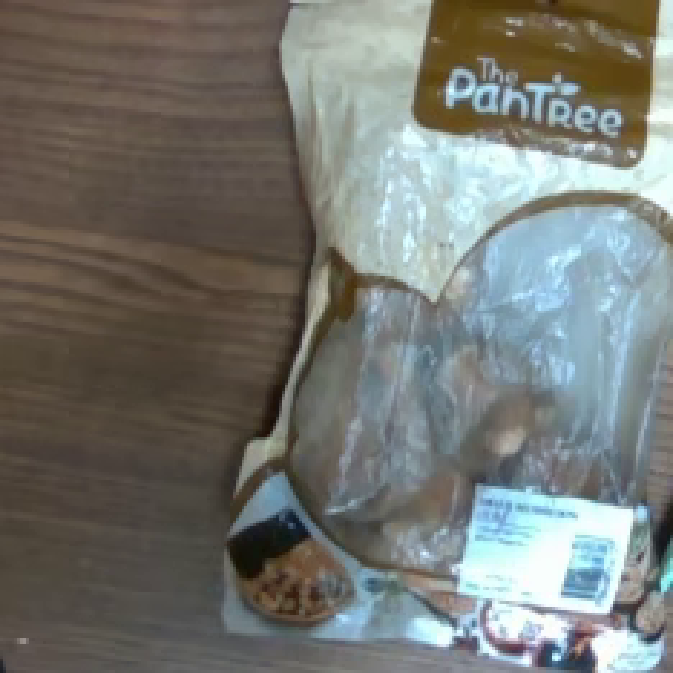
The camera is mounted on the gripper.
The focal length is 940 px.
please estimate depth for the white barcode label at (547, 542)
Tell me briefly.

In this image, the depth of the white barcode label at (547, 542) is roughly 28.4 cm.

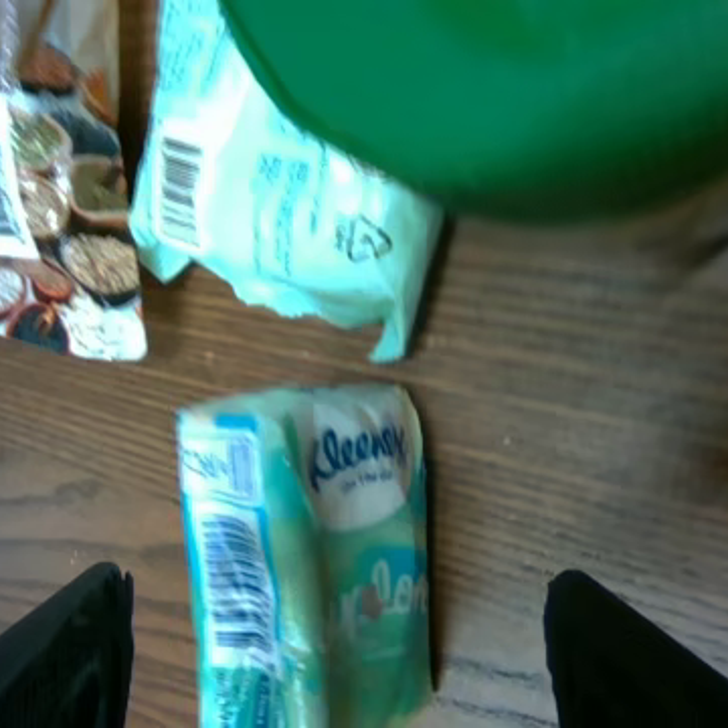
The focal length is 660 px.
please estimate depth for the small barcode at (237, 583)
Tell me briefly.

In this image, the depth of the small barcode at (237, 583) is roughly 11.4 cm.

